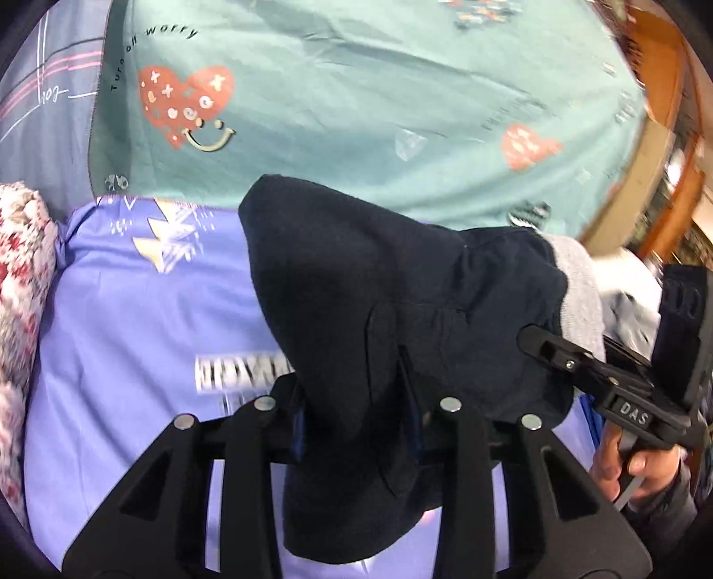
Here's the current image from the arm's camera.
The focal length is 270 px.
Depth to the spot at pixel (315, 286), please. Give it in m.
The camera is 0.103 metres from the spot at pixel (315, 286).

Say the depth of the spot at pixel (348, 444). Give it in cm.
Close to 8.8 centimetres.

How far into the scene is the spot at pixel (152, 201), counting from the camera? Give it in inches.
12.2 inches, roughly.

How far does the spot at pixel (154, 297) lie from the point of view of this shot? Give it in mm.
It's 273 millimetres away.

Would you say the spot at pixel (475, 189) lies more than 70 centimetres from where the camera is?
no

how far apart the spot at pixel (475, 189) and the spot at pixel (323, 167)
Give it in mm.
It's about 288 millimetres.

